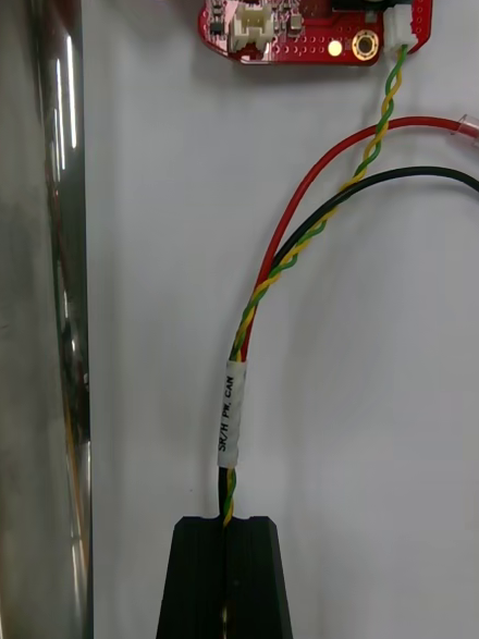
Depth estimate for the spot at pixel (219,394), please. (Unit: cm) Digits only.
11.9
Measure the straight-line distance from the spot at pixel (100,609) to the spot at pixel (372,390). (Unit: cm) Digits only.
11.0
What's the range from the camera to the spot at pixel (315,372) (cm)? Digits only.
11.7
